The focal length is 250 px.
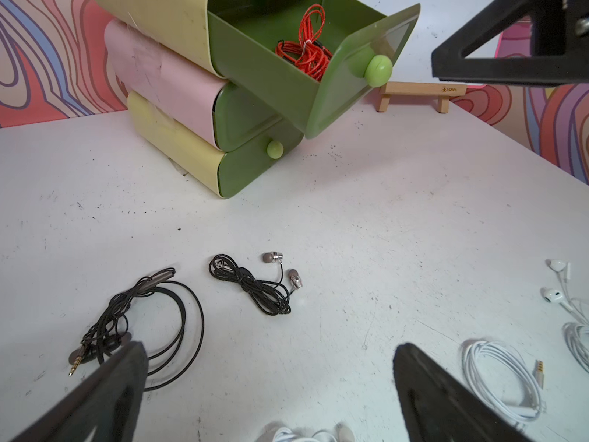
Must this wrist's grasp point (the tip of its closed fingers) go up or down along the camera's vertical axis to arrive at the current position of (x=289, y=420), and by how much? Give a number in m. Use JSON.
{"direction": "down", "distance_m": 0.106}

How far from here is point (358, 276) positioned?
11.85 inches

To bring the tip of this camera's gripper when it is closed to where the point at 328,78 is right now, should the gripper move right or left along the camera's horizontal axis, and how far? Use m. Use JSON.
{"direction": "right", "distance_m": 0.029}

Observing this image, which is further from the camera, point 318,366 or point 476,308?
point 476,308

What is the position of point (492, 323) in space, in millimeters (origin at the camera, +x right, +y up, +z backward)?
(218, -107, -293)

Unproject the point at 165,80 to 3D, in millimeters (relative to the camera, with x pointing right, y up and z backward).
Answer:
(-138, 140, -251)

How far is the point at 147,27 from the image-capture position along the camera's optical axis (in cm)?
22.7

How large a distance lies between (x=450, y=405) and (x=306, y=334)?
0.19 meters

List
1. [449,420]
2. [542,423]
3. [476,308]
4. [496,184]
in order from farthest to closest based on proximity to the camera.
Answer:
[496,184] → [476,308] → [542,423] → [449,420]

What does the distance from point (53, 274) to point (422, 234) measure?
0.45 metres

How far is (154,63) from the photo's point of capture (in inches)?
9.86

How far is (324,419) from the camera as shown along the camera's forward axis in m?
0.21

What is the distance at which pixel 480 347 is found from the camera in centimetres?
26.7

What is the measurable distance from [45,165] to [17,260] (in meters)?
0.15

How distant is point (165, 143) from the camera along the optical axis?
330 millimetres

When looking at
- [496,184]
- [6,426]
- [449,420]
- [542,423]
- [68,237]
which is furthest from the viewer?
[496,184]

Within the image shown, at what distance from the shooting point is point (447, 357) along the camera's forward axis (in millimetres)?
263

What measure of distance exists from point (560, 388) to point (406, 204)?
235 millimetres

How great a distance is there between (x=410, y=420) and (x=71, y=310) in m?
0.29

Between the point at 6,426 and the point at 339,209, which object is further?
the point at 339,209

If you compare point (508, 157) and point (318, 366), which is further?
point (508, 157)

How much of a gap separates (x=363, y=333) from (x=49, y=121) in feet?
1.94

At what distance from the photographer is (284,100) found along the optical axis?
0.18 meters

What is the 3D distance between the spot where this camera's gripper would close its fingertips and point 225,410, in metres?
0.15

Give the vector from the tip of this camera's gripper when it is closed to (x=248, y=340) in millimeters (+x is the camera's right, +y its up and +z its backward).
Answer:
(-38, -60, -142)

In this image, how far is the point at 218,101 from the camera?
23.1 centimetres

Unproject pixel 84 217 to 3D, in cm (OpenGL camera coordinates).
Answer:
(-26.1, 0.4, -28.6)
